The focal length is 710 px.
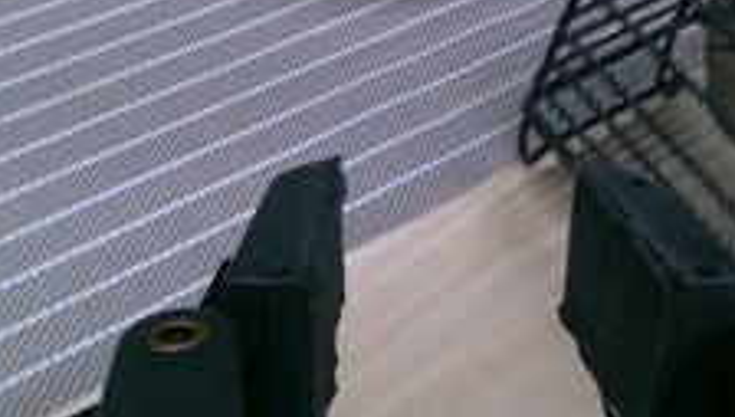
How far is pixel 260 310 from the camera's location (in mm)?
77

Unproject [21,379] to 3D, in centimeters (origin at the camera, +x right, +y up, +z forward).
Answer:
(-8.6, -4.3, 18.2)

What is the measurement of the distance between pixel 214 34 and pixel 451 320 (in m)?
0.123

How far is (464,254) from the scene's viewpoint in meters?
0.209

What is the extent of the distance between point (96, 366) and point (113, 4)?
12.4 centimetres

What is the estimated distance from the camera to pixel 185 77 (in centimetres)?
23.0

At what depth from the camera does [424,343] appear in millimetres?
196

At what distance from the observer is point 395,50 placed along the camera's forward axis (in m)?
0.243

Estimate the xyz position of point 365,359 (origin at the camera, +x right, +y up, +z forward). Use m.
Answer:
(0.000, -0.040, 0.192)

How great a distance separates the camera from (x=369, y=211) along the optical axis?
213mm

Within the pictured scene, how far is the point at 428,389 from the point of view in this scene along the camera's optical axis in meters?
0.190

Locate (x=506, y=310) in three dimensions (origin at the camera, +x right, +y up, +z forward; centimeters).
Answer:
(4.0, -2.9, 20.2)

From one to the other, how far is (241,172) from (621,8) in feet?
0.514

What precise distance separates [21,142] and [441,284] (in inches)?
5.13

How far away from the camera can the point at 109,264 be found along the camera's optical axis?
0.652ft

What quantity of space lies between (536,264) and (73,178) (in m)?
0.137

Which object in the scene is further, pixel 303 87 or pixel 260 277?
pixel 303 87

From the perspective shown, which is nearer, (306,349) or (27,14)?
(306,349)

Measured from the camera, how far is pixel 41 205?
0.205 m

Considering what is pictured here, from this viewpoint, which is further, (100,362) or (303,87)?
(303,87)

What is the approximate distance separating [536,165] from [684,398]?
15.6cm

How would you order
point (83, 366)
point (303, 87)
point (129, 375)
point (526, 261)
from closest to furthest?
point (129, 375) → point (83, 366) → point (526, 261) → point (303, 87)

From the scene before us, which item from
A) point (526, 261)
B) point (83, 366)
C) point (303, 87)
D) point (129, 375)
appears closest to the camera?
point (129, 375)
